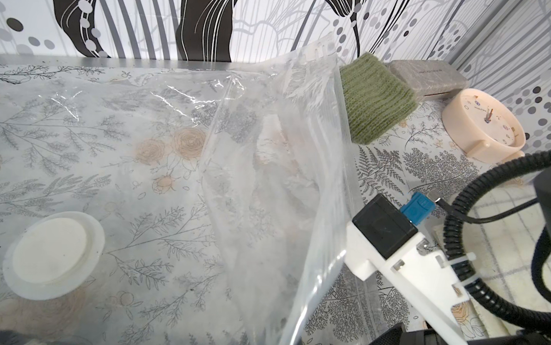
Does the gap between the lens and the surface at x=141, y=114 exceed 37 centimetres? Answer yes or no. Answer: no
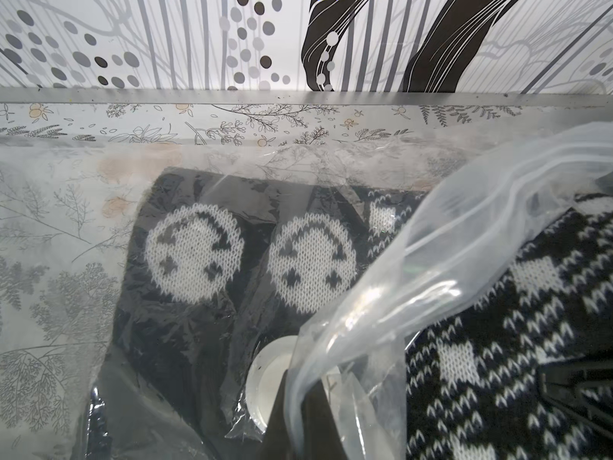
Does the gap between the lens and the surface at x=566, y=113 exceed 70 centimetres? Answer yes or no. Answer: no
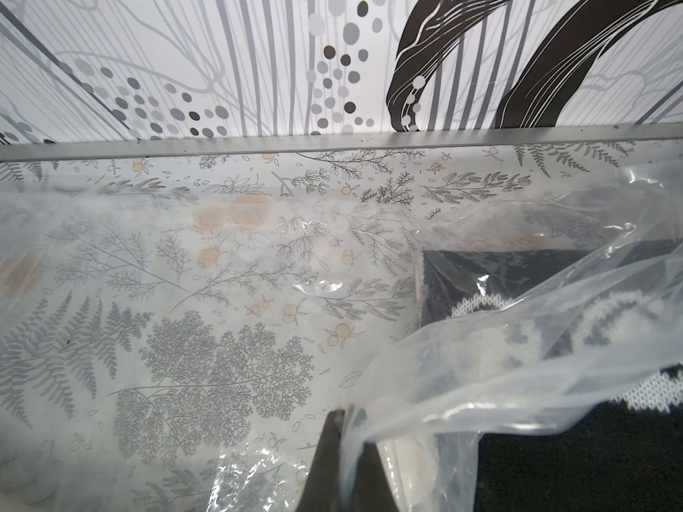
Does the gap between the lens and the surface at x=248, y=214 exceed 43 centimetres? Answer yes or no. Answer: no
